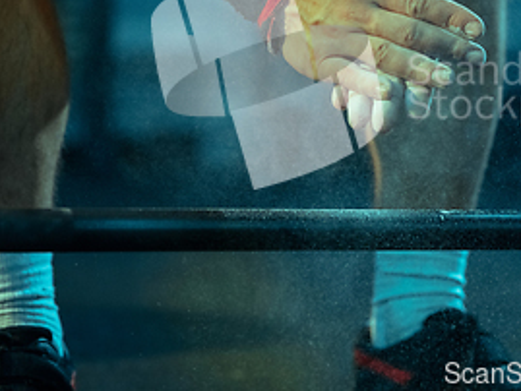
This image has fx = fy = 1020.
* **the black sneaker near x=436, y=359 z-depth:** 88.7 centimeters
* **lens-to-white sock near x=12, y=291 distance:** 90.0 centimeters
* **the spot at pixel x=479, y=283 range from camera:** 99.0 centimeters
